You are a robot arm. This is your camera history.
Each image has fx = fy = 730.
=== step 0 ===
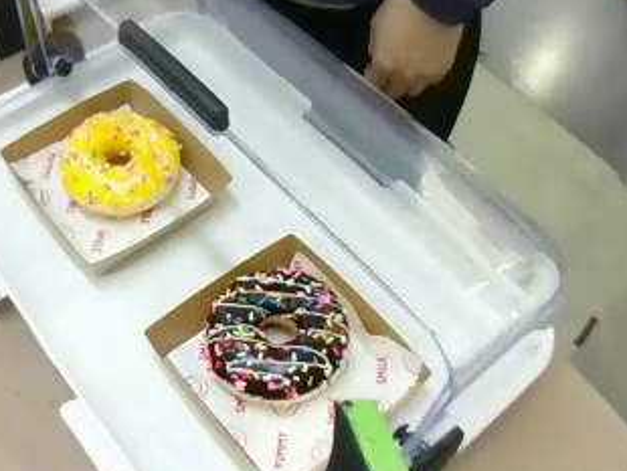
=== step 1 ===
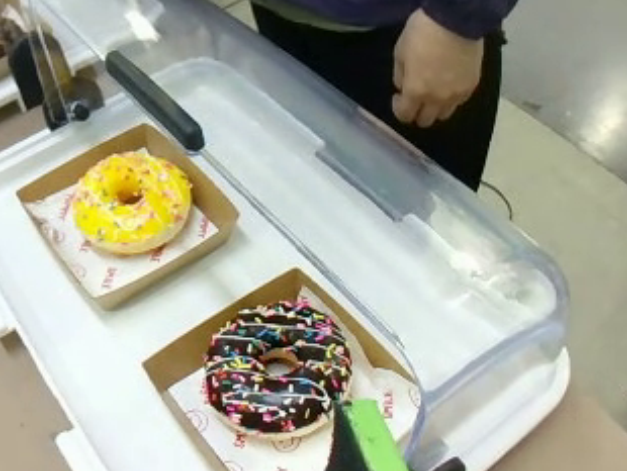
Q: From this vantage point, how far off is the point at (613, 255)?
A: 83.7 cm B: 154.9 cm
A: B: 154.9 cm
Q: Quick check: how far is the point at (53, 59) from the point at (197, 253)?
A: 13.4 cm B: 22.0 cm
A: B: 22.0 cm
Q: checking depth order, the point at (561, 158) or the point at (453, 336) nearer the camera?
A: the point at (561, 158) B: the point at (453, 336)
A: B: the point at (453, 336)
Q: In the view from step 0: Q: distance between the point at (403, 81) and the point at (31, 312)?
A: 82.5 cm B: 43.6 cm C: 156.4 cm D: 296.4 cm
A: B: 43.6 cm
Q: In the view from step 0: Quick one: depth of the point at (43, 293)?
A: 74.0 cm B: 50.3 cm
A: B: 50.3 cm
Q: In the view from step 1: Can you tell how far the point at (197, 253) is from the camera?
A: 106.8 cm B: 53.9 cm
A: B: 53.9 cm
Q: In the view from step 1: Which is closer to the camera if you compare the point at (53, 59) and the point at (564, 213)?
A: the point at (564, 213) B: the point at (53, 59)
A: B: the point at (53, 59)
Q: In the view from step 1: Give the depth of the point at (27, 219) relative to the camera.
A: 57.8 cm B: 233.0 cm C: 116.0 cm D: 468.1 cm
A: A: 57.8 cm
